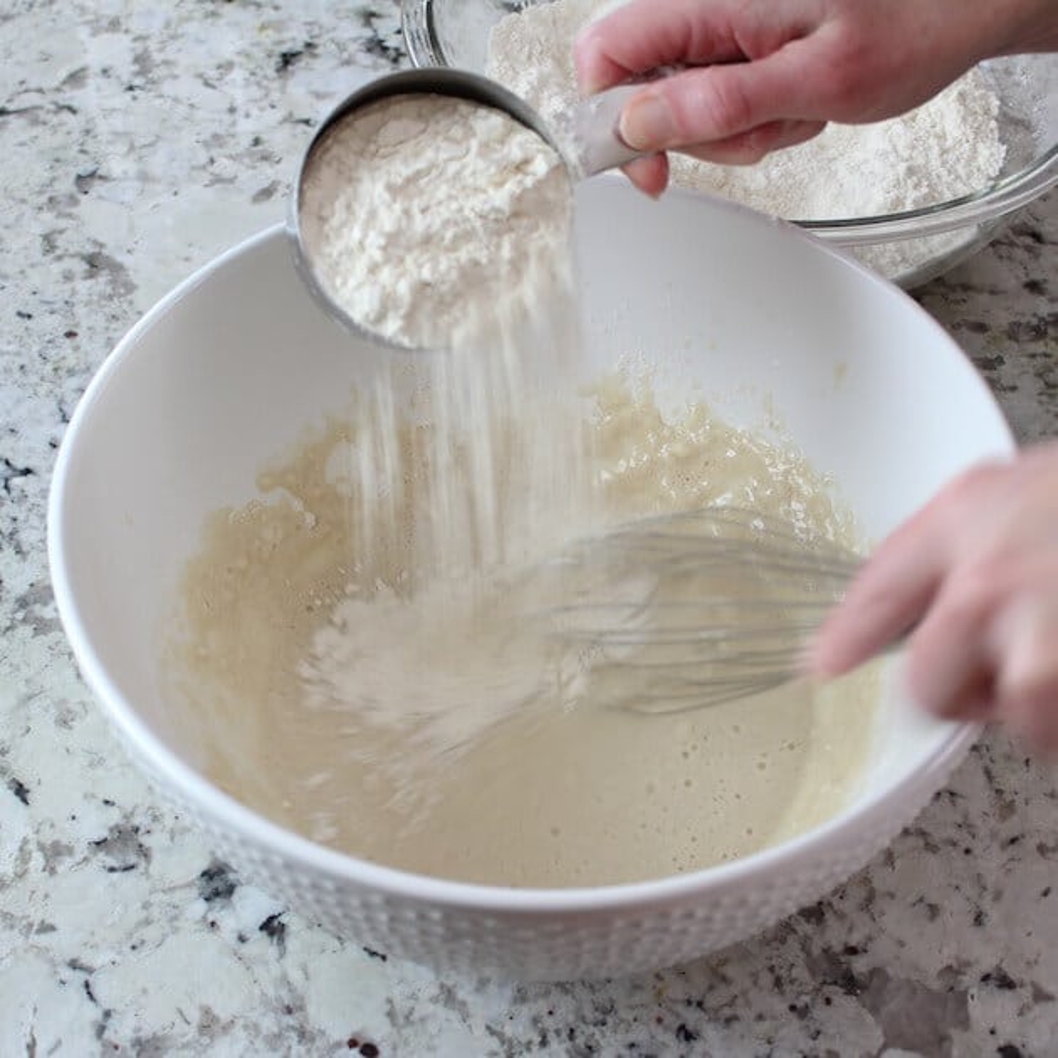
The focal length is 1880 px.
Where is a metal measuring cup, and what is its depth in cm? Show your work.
Position in the image: (566, 138)
Opposite edges: (288, 219), (637, 88)
Span in the image = sqrt((637 - 288)^2 + (219 - 88)^2) = 373 px
Real span: about 9.4 cm
Depth = focal length * real span / span in the image = 1880 * 9.4 / 373 = 47.4 cm
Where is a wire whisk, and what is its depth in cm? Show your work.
Position in the image: (696, 605)
Opposite edges: (551, 632), (853, 575)
Span in the image = sqrt((853 - 551)^2 + (632 - 575)^2) = 307 px
Real span: about 8.8 cm
Depth = focal length * real span / span in the image = 1880 * 8.8 / 307 = 53.9 cm
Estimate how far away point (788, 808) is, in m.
0.489
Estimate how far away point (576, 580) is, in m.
0.542
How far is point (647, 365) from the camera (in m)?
0.559
